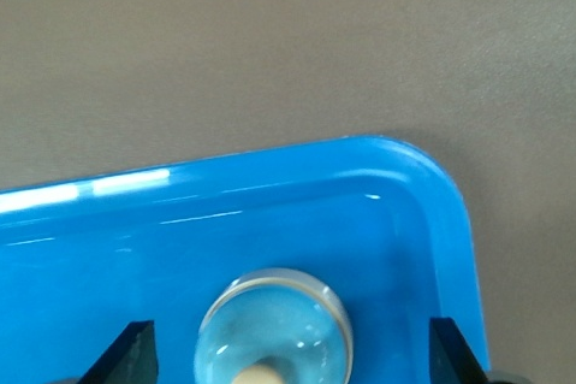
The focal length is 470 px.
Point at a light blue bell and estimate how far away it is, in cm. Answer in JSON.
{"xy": [274, 371], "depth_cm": 15.9}
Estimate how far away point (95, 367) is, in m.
0.119
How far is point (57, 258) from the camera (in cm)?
20.6
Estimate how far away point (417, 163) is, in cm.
16.2
